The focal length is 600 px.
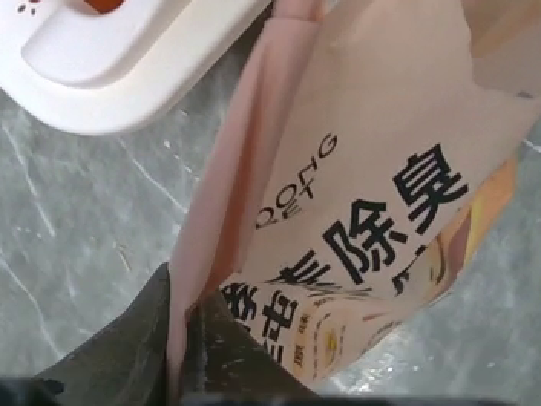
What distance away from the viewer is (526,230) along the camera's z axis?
1.186ft

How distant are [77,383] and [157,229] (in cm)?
31.6

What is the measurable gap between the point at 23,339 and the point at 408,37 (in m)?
0.359

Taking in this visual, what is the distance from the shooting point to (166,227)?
0.386m

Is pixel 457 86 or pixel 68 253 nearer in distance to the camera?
pixel 457 86

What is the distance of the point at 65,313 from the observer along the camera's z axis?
1.326 ft

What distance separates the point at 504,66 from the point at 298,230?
0.266 ft

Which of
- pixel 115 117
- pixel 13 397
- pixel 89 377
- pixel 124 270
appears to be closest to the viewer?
pixel 13 397

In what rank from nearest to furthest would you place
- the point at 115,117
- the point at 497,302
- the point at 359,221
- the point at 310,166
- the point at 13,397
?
the point at 13,397 → the point at 310,166 → the point at 359,221 → the point at 115,117 → the point at 497,302

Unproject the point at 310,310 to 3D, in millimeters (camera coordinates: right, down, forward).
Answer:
(12, 33, 185)

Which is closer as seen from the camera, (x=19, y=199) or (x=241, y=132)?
(x=241, y=132)

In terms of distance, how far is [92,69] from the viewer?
0.810ft

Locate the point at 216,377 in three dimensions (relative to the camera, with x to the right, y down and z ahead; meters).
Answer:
(-0.007, 0.024, 0.081)

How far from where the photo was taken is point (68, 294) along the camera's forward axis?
40.2 centimetres

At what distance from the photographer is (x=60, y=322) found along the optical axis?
1.331ft

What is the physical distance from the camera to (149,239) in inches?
15.30

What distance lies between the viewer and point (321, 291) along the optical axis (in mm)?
183

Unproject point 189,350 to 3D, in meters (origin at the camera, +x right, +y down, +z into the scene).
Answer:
(-0.013, 0.023, 0.091)

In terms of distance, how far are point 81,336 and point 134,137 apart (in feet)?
0.473

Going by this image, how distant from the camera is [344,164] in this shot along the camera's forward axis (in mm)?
164

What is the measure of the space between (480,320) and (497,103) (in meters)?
0.219

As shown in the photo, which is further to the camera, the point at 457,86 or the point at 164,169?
the point at 164,169

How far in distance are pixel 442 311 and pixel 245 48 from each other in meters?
0.199
